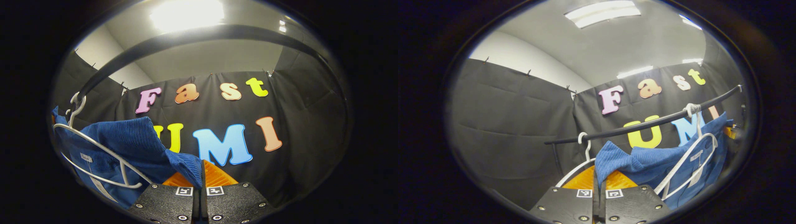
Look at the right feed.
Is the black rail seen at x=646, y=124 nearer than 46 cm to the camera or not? Yes.
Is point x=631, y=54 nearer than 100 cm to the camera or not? No.
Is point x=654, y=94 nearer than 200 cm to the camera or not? Yes.
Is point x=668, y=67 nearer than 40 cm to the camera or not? No.
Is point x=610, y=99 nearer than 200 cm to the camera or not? Yes.
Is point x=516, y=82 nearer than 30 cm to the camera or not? No.
